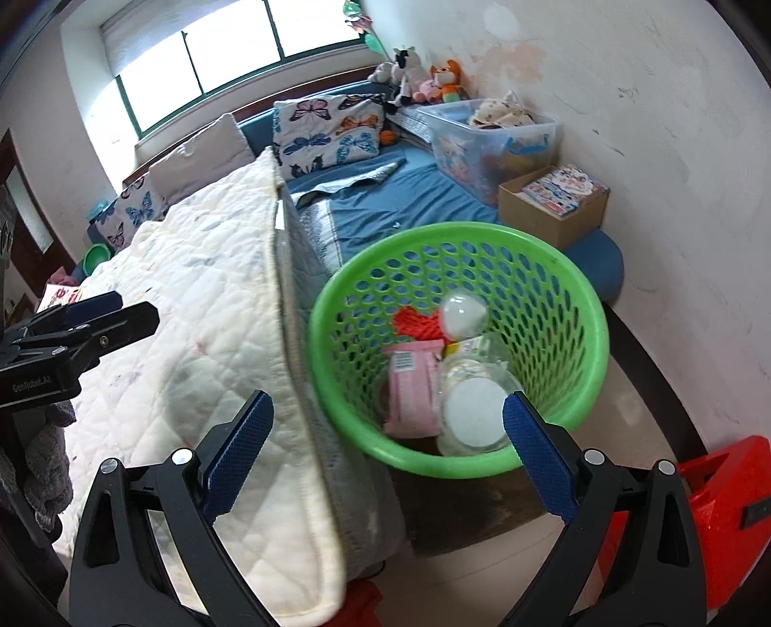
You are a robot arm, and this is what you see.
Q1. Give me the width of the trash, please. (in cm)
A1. The trash: about 6.4 centimeters.

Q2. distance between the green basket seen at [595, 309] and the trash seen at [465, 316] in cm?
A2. roughly 16.6 centimeters

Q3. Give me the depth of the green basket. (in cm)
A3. Looks like 22.0 centimeters.

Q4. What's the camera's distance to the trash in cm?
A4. Somewhere near 35.9 centimeters.

